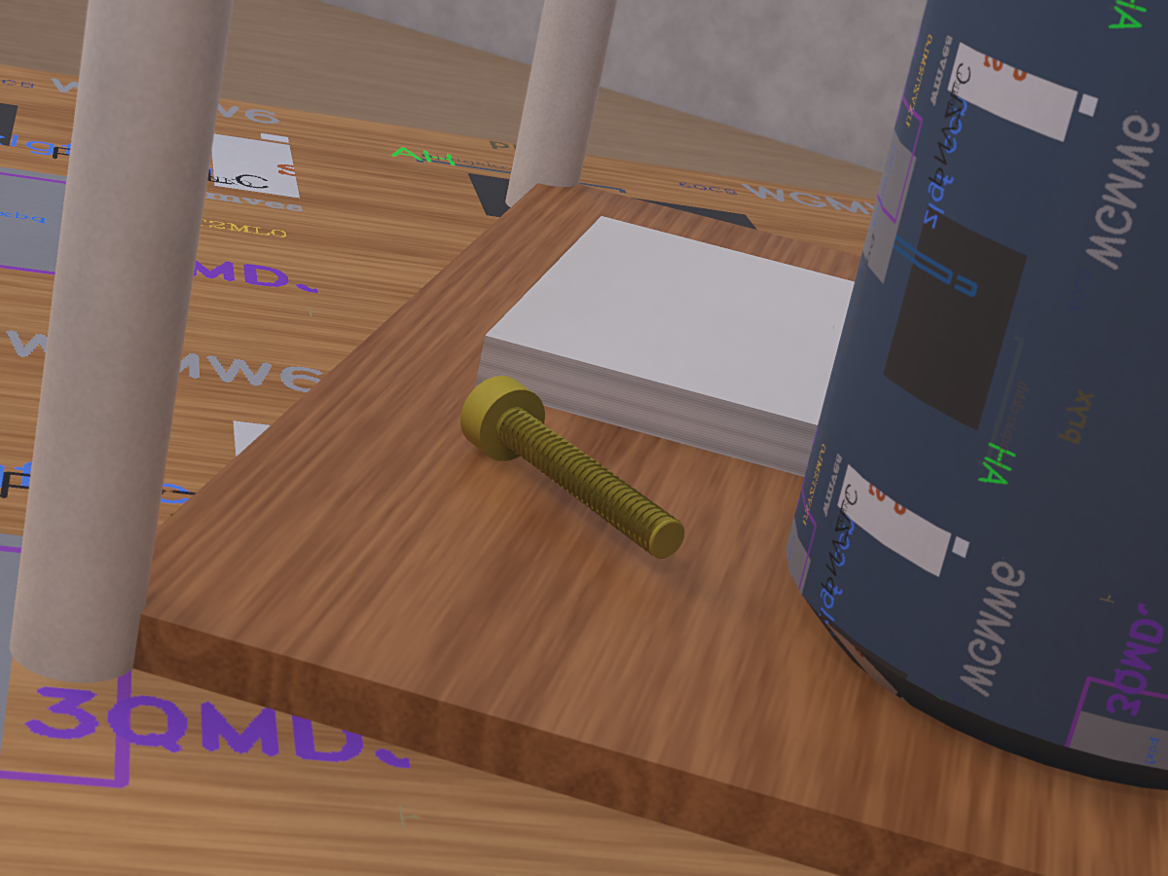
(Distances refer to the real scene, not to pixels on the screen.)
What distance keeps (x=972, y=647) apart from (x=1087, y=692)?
1.4 cm

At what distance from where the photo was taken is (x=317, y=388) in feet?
1.119

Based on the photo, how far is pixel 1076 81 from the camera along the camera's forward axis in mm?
247

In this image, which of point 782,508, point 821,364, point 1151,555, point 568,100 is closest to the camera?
point 1151,555

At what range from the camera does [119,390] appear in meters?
0.247

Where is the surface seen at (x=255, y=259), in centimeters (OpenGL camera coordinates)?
(-6.1, 3.3, -41.6)

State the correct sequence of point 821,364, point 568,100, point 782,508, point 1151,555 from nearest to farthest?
point 1151,555
point 782,508
point 821,364
point 568,100

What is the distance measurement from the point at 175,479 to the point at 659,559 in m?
0.070

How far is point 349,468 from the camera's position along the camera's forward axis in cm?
31.5

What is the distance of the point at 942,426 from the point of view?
26.6 cm

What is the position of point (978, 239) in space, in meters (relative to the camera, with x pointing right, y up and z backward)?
(0.046, 0.023, -0.259)

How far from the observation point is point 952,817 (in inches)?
10.11

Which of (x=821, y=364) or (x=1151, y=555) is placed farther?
(x=821, y=364)

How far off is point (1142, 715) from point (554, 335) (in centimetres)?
12.9

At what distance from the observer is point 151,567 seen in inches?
10.80

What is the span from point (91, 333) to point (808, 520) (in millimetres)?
98

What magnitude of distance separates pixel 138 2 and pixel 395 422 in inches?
4.47

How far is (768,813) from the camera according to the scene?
9.98 inches

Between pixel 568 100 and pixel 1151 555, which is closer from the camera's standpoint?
pixel 1151 555

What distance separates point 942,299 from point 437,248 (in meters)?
0.196

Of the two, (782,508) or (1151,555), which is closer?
(1151,555)

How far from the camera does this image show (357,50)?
358.0 centimetres

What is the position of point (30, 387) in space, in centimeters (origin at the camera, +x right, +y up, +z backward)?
(-8.3, 0.8, -33.8)
